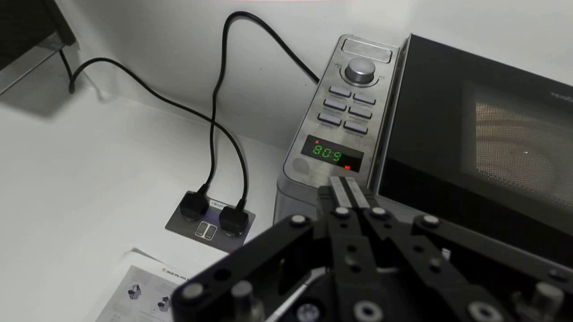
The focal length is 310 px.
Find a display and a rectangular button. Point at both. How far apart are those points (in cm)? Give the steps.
Display: pixel (321, 149), depth ≈ 29.2 cm
Rectangular button: pixel (351, 125), depth ≈ 30.6 cm
Gap in the image plane ≈ 4.0 cm
Depth gap = 30.6 - 29.2 = 1.4 cm
Straight-line distance = √(gap in the image plane² + depth gap²) = √(4.0² + 1.4²) = 4.2 cm
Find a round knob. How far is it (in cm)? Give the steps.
Location: (361, 68)
Edge pixels: (346, 67), (373, 73)
Size in pixels = √((373 - 346)² + (73 - 67)²) = 28 px
Physical size ≈ 3.0 cm
Depth = focal length × physical size / size in pixels = 310 × 3.0 / 28 = 33.2 cm
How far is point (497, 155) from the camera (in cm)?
28.0
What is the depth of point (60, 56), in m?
0.64
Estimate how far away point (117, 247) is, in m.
0.55
